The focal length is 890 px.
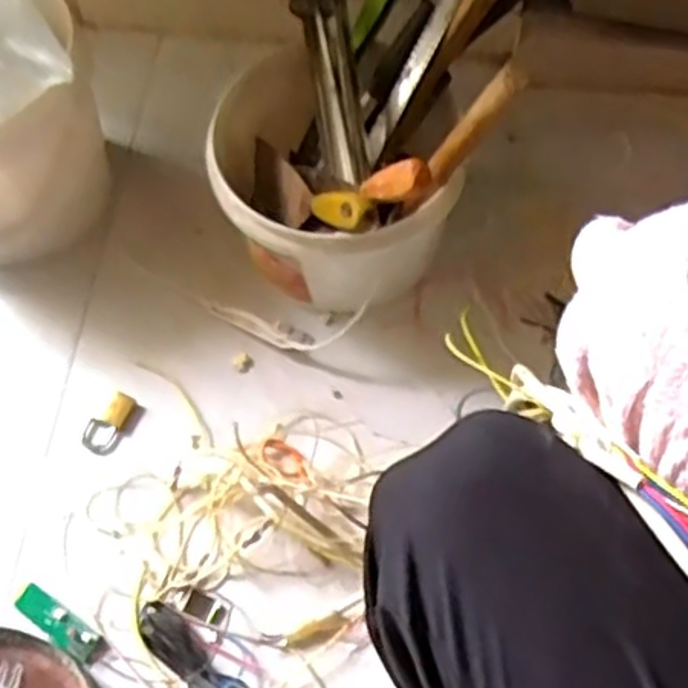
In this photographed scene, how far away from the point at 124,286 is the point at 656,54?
0.597 metres

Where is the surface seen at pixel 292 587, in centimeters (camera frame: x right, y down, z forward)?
(-4.3, 20.6, 75.5)

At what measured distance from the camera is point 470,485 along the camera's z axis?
1.264 feet

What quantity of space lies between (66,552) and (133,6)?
567mm

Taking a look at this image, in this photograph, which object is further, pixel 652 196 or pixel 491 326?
pixel 652 196

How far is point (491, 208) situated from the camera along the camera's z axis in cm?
91.0

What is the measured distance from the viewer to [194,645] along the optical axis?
736 mm

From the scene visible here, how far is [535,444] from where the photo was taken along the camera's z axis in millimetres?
412

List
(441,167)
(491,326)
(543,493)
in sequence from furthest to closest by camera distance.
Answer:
(491,326) > (441,167) > (543,493)

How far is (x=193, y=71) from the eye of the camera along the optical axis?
99.1cm

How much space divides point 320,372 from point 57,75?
343 millimetres

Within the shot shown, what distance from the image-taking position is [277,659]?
0.734 m

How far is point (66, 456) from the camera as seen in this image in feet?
2.682

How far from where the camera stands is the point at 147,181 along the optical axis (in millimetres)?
909

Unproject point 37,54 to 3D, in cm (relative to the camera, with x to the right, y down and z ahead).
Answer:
(-24.5, -23.2, 72.2)

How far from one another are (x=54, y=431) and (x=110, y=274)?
0.544ft

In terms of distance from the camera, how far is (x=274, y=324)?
0.875 meters

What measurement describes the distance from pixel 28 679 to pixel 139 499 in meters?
0.166

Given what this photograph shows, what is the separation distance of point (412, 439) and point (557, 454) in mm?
411

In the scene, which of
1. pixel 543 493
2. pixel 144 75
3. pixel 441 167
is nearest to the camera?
pixel 543 493

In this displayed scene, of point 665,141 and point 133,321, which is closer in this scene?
point 133,321

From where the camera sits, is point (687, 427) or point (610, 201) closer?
point (687, 427)

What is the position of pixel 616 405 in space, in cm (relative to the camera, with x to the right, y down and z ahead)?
(13.2, 3.0, 42.2)
